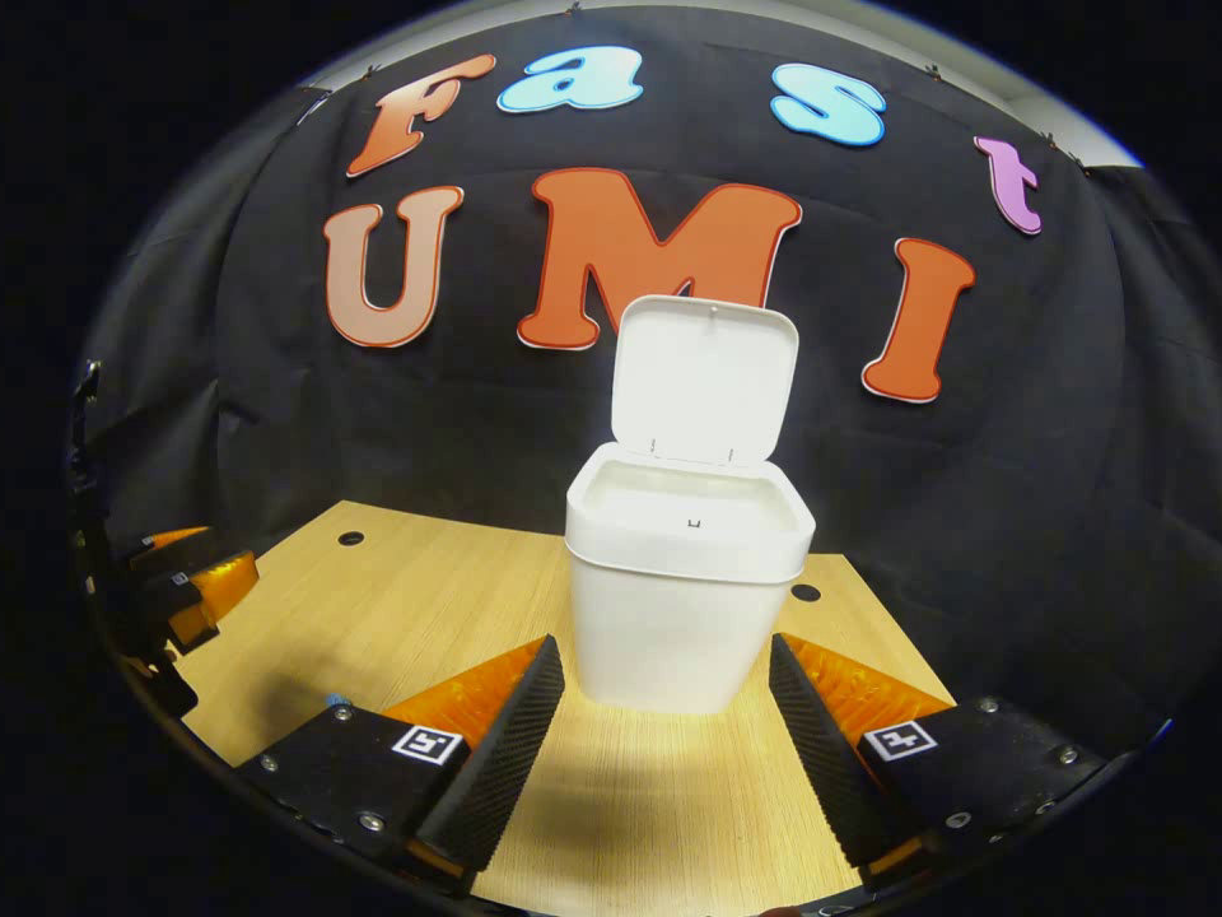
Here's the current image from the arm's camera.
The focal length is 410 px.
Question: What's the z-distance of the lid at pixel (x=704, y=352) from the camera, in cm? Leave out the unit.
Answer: 41

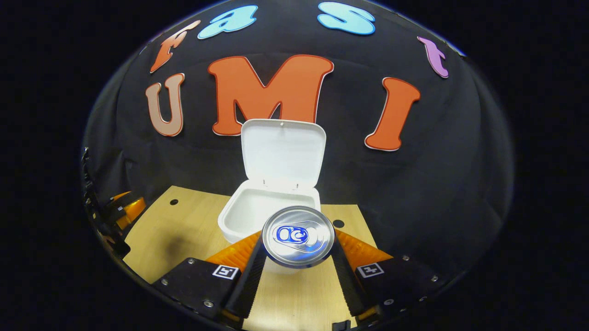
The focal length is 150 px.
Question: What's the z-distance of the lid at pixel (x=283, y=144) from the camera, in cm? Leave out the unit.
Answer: 31

